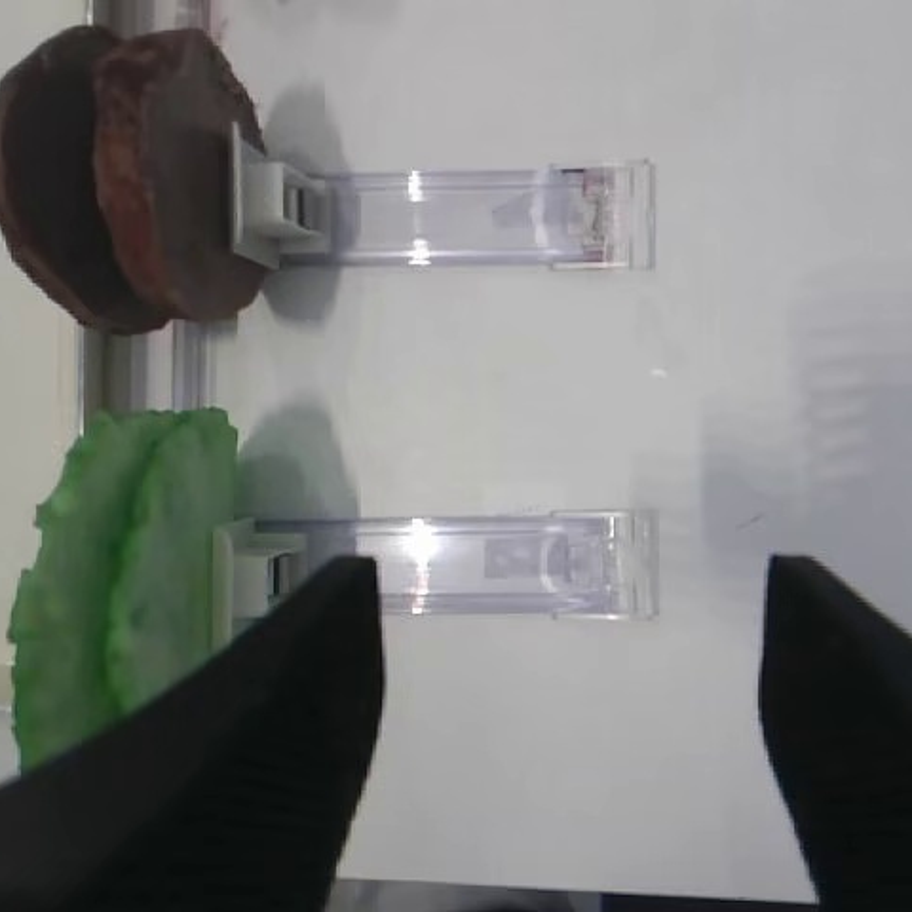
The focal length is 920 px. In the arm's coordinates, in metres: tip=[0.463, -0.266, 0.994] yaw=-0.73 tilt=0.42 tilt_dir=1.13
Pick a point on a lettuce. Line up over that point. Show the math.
Lettuce: pixel (122, 572)
Where the gripper would land: (641, 510)
Gap right in the picture ≈ -0.130 m
Gap up in the picture ≈ -0.010 m
Picture right, in the arm's axes = (cos(yaw), sin(yaw)) = (cos(-0.73), sin(-0.73)) = (0.745, -0.667)
Picture up, in the arm's axes = (-sin(yaw), cos(yaw)) = (0.667, 0.745)
Move = gap right × picture right + gap up × picture up = -0.130 × (0.745, -0.667) + (-0.010) × (0.667, 0.745) = (-0.104, 0.079) m
New position = tip + move = (0.463, -0.266) + (-0.104, 0.079) = (0.359, -0.187) m
Distance to move = √((-0.104)² + 0.079²) = 0.131 m
Lined up before the move (within 0.02 m)? 0.131 ≥ 0.02, so no
